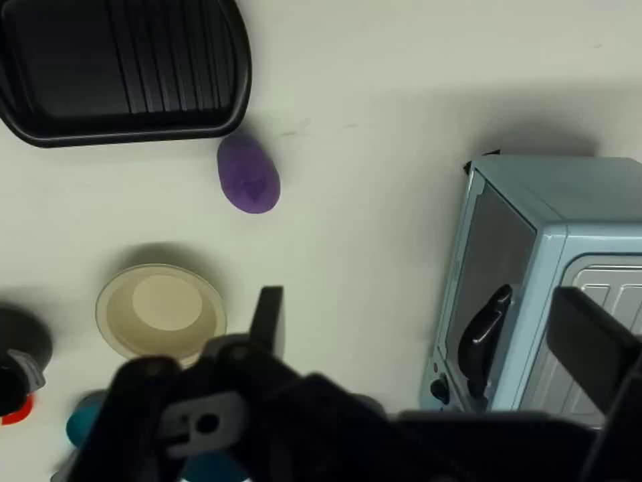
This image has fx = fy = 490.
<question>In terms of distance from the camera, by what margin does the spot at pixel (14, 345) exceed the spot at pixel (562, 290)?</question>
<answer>16.3 inches</answer>
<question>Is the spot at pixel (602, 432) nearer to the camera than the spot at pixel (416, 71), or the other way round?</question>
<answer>the spot at pixel (602, 432)</answer>
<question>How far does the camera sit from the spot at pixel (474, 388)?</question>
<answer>19.2 inches</answer>
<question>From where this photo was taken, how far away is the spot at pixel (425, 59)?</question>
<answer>20.2 inches</answer>
